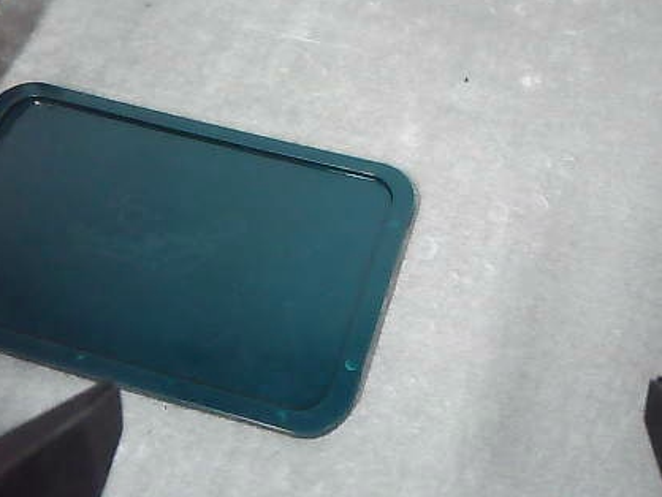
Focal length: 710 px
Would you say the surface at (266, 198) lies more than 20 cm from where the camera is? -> Yes.
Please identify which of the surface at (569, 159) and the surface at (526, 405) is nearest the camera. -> surface at (526, 405)
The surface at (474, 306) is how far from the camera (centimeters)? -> 38.1
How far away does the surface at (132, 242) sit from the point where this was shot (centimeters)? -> 41.0
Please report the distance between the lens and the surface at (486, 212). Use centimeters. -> 40.8
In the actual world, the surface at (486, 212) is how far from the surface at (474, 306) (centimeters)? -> 6.0
